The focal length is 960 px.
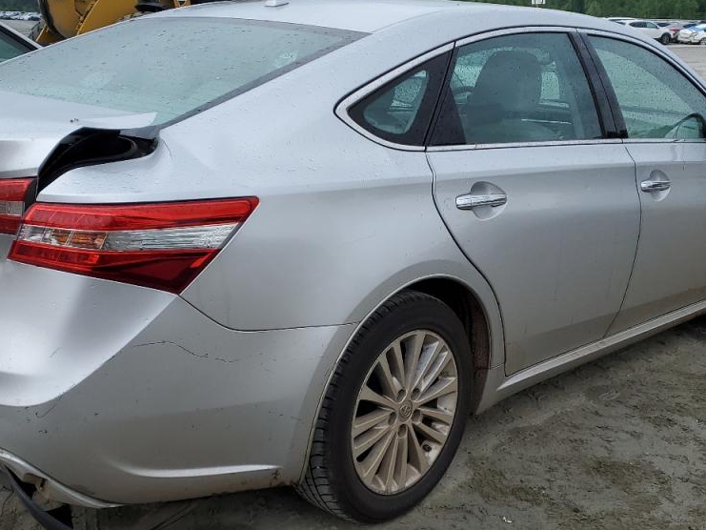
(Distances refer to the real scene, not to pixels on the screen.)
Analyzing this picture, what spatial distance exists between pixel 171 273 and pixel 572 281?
1671 millimetres

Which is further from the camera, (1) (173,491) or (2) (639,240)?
(2) (639,240)

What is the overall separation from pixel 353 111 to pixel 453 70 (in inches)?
20.2

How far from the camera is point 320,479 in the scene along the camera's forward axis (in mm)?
2694

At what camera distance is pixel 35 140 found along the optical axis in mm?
2204

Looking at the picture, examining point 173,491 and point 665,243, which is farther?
point 665,243

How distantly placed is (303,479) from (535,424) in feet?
4.47

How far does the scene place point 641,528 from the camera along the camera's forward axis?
9.97 feet

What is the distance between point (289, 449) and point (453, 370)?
717 millimetres

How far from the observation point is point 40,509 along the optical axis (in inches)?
89.7

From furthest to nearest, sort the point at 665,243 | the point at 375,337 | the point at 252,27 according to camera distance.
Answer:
the point at 665,243, the point at 252,27, the point at 375,337

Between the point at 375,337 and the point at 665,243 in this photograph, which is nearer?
the point at 375,337

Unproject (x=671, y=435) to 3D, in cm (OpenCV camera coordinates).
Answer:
(122, 65, 373)

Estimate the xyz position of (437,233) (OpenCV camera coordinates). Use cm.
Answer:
(25, -9, 283)

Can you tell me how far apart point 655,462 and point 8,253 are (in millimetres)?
2374

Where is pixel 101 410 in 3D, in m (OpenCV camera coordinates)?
(-0.58, 0.33, 2.22)

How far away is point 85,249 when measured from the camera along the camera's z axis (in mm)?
2181

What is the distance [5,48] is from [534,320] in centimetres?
493

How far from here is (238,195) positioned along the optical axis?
2337 mm

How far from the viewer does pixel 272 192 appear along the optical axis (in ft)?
7.88

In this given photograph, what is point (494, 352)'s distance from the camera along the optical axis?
3205 millimetres

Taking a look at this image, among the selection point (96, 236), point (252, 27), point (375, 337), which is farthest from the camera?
point (252, 27)

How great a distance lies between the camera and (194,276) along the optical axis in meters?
2.26
